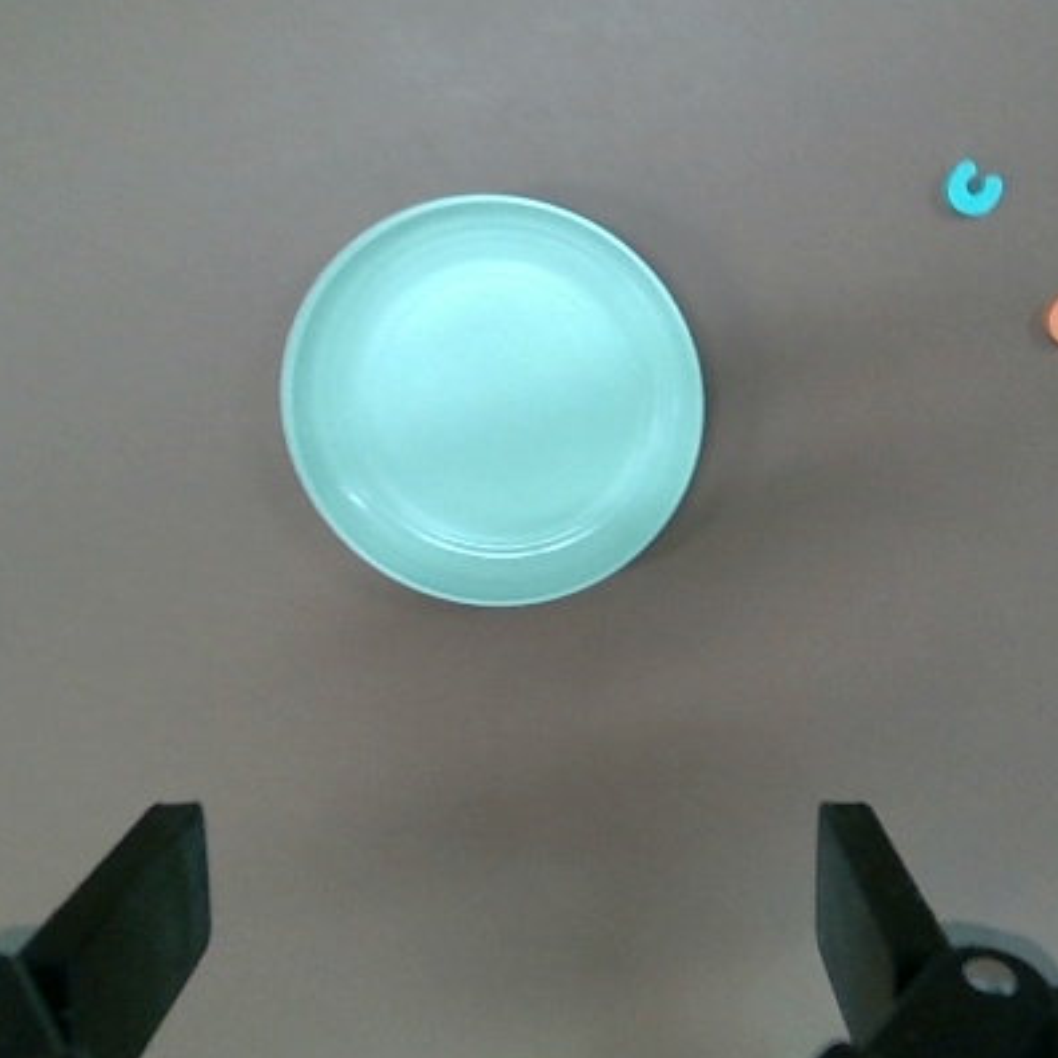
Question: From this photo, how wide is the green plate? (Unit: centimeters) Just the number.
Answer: 19.9

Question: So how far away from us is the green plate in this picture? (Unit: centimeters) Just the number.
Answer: 50.3

